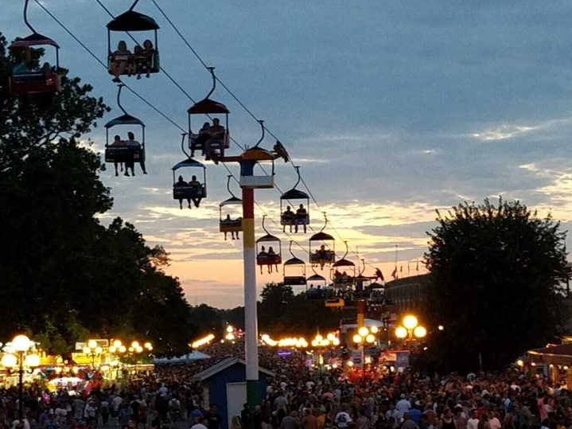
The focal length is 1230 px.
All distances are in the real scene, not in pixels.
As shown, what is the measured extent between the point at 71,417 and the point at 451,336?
64.9ft

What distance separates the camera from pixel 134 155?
24474 millimetres

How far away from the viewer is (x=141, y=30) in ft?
65.4

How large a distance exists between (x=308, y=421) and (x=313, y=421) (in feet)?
0.42

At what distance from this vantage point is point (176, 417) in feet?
156

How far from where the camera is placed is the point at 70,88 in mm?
52509

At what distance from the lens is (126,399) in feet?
156

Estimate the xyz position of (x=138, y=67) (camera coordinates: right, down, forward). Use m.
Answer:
(-2.50, -2.48, 20.76)

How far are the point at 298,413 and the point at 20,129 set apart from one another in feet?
79.2

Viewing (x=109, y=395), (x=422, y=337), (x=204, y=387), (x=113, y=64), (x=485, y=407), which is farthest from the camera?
(x=422, y=337)

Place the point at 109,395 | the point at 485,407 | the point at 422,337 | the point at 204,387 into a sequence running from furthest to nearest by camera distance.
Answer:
1. the point at 422,337
2. the point at 109,395
3. the point at 204,387
4. the point at 485,407

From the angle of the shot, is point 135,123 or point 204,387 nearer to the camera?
point 135,123

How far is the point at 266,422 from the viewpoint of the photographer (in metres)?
35.1

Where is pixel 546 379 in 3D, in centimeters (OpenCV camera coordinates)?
(1018, 644, 4781)

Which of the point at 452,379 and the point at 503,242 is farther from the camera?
the point at 503,242

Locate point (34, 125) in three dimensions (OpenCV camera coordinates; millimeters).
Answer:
(-10302, -3653, 50504)

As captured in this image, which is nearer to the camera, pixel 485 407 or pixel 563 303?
pixel 485 407

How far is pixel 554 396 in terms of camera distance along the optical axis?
101 ft

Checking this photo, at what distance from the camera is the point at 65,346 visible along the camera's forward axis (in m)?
76.4

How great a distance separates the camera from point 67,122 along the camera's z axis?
5148cm

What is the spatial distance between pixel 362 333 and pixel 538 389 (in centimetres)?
2718

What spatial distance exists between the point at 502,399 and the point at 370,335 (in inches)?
1815

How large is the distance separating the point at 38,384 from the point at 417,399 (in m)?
31.9
